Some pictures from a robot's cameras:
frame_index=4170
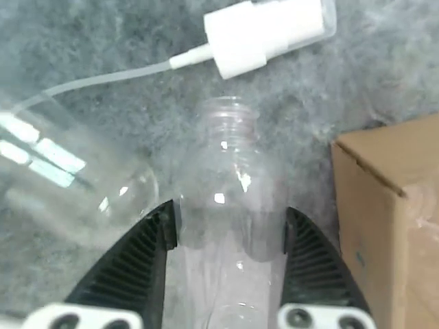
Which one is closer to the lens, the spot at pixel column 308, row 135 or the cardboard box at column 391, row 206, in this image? The cardboard box at column 391, row 206
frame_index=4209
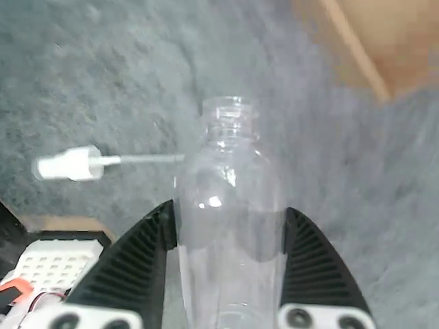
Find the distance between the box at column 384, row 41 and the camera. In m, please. Roughly 0.195 metres
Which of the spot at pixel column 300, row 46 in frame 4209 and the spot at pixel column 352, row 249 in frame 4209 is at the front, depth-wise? The spot at pixel column 300, row 46 in frame 4209
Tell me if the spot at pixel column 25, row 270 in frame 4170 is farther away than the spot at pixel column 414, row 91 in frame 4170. Yep
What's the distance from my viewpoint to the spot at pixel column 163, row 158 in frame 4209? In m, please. Roughly 0.223 metres
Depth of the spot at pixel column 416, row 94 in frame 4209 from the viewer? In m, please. Roughly 0.208 metres
